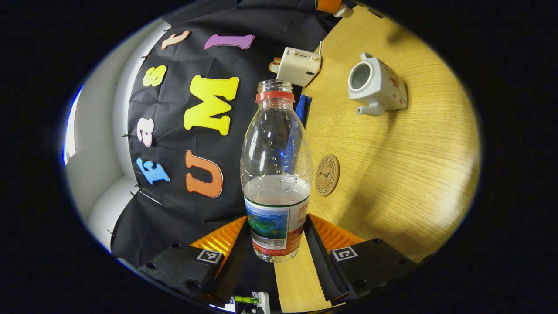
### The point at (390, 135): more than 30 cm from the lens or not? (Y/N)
N.

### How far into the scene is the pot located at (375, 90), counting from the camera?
9.1 cm.

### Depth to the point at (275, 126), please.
9.1 cm.

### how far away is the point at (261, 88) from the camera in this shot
9.4 cm.

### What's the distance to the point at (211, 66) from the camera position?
50.0 cm.

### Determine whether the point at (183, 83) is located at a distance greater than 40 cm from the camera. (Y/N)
Y.

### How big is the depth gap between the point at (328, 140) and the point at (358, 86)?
18.0 cm.

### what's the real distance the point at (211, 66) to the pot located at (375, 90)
76.0 cm.

